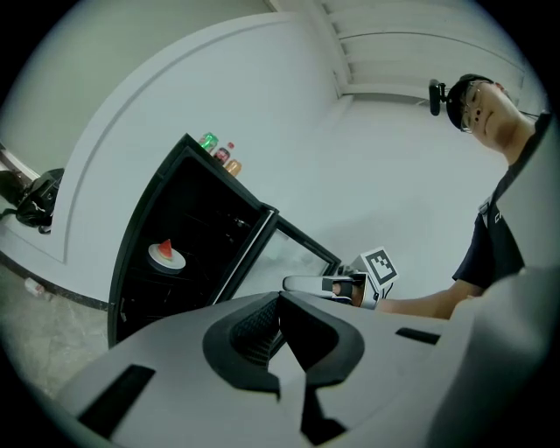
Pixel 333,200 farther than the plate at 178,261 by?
Approximately 30.7 centimetres
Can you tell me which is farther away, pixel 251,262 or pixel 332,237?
Pixel 332,237
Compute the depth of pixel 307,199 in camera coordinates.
Approximately 83.5 centimetres
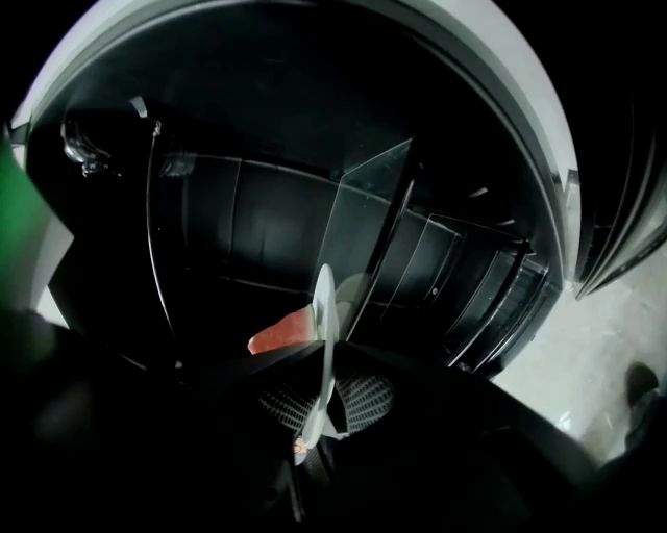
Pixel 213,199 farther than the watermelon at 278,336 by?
Approximately 12.8 centimetres
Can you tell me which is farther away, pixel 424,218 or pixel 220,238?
Pixel 424,218
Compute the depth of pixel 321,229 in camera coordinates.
Approximately 34.2 centimetres
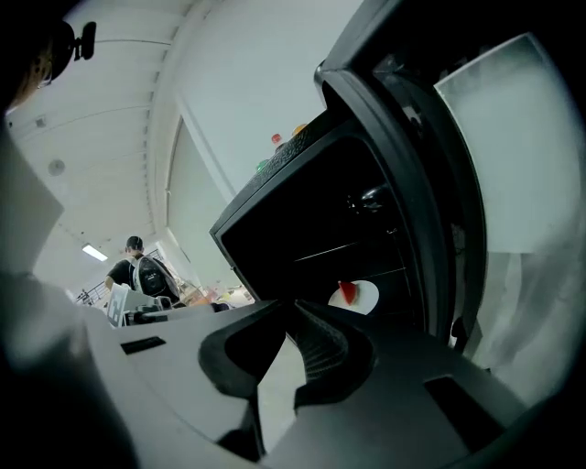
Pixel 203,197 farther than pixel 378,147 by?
Approximately 105.1 centimetres
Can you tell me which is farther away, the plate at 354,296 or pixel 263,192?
The plate at 354,296
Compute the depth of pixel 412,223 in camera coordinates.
Approximately 8.4 centimetres
